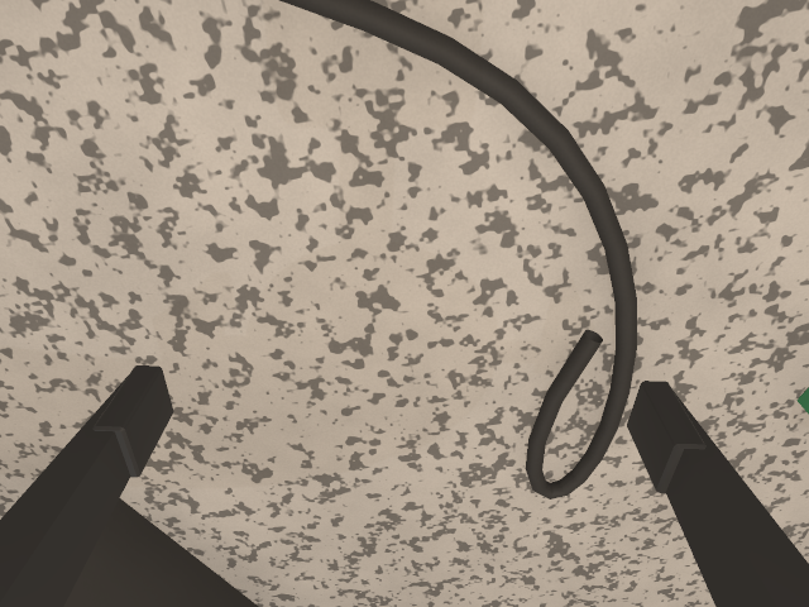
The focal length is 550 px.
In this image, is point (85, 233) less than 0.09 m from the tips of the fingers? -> no
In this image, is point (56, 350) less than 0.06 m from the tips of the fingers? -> no
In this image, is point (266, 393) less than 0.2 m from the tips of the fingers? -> yes
